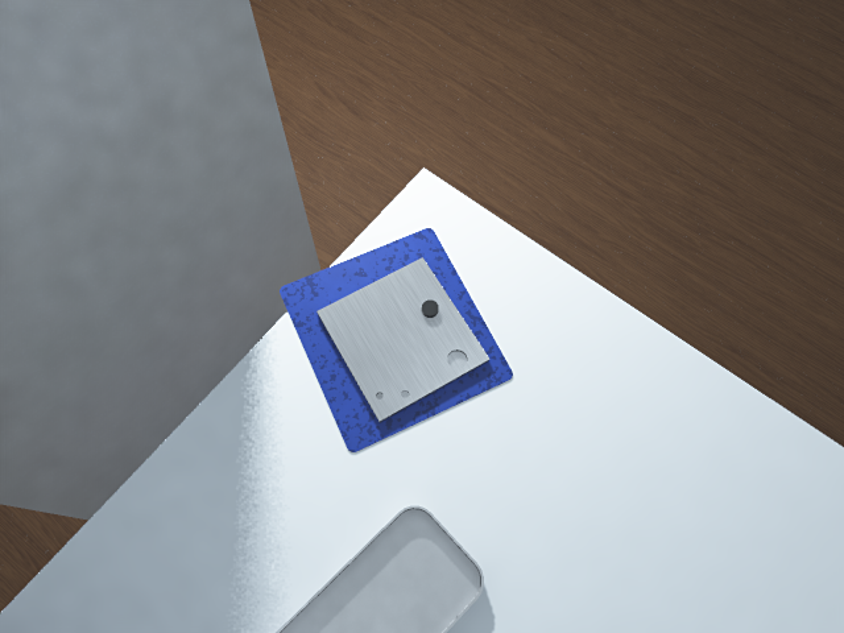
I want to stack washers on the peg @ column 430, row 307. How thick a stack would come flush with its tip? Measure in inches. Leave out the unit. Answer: 0.3
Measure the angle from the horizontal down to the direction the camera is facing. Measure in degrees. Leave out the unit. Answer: 67
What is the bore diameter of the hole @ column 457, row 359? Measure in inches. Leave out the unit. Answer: 1.1
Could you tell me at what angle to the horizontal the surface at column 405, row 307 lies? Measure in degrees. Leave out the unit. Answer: 0
